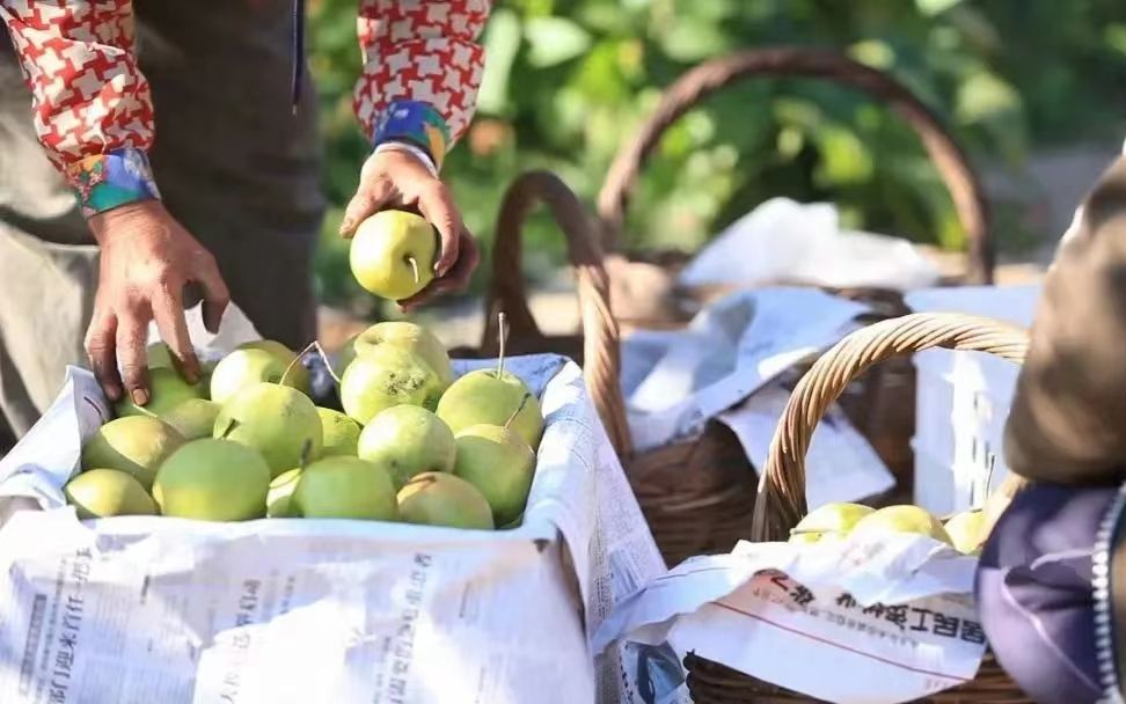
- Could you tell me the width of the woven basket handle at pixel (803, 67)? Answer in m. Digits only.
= 0.35
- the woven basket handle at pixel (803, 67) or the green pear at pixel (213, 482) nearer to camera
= green pear
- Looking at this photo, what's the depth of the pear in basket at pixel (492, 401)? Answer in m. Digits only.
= 1.81
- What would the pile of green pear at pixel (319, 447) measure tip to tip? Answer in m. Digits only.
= 0.33
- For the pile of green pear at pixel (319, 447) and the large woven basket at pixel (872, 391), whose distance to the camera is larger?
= large woven basket
